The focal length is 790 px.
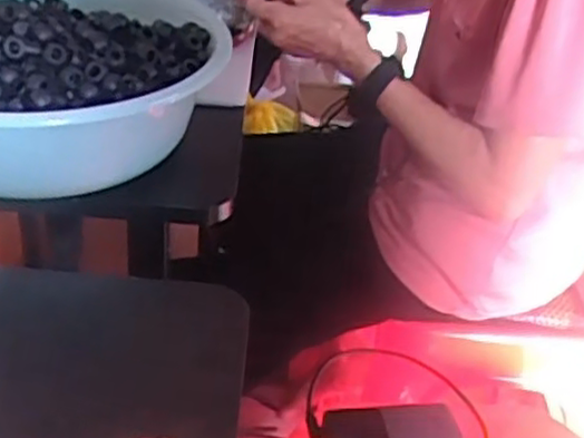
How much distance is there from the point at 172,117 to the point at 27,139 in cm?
10.6

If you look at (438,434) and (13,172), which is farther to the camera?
(438,434)

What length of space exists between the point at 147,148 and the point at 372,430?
13.78 inches

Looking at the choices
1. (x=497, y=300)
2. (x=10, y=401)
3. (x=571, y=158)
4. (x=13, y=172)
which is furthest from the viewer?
(x=497, y=300)

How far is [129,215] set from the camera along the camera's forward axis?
618mm

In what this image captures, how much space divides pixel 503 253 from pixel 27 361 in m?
0.554

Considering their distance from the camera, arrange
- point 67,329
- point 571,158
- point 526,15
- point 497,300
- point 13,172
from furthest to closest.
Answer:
point 497,300, point 571,158, point 526,15, point 13,172, point 67,329

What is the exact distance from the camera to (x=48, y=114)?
51.5 centimetres

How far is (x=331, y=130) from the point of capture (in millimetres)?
1213

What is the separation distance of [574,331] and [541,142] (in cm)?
30.2

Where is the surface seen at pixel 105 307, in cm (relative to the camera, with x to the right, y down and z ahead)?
(-12.0, 5.7, 50.6)

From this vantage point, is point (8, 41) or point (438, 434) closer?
point (8, 41)

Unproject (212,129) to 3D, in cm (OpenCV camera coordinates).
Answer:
(-7.2, -8.0, 71.9)

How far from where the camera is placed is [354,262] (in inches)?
39.04

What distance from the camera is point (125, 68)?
0.574 m

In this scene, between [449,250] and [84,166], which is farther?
[449,250]

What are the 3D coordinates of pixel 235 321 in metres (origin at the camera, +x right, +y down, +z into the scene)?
(-0.036, 0.066, 0.504)

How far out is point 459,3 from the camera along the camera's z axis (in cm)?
80.9

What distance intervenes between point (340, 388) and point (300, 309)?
0.908ft

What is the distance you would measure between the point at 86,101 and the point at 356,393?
0.800 metres

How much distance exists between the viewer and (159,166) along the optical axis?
63.3cm

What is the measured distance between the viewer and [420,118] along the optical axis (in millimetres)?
833

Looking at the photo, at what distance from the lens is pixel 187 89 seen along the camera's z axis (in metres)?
0.575
